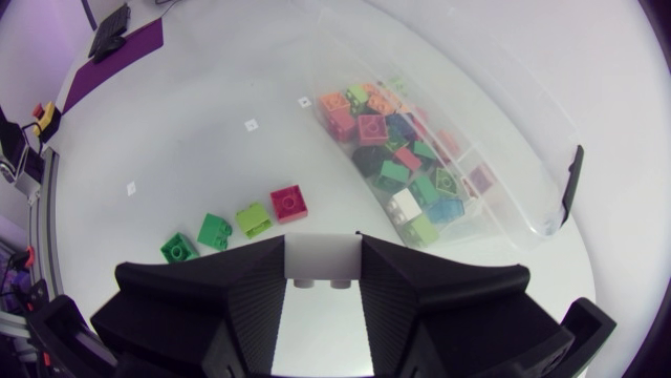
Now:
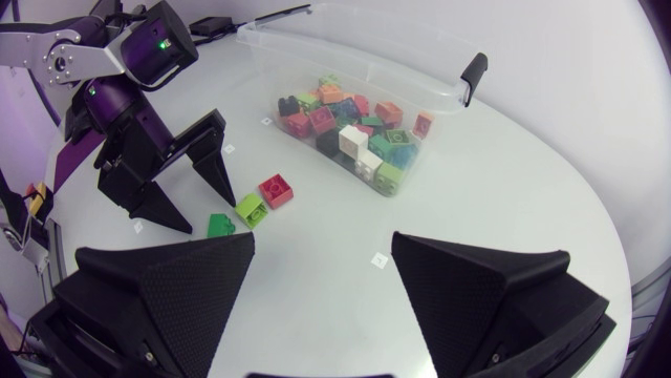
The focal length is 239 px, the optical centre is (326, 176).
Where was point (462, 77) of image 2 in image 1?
[563, 200]
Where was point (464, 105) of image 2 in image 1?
[546, 235]
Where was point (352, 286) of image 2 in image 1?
[336, 334]
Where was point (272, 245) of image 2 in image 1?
hidden
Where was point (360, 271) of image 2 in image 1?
[349, 322]
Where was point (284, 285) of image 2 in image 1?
hidden
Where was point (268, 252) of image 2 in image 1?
hidden
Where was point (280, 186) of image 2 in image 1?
[295, 202]
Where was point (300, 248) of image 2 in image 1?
hidden
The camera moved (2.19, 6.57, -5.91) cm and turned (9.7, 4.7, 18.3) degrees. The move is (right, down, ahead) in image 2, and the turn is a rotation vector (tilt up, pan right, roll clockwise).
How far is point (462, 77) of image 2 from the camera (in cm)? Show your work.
Match in image 1: (563, 200)
Lens distortion: too large to triangulate
Depth by eye ~ 15.9 cm
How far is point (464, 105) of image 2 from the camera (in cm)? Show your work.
Match in image 1: (546, 235)
Lens distortion: too large to triangulate
Depth by eye ~ 16.1 cm
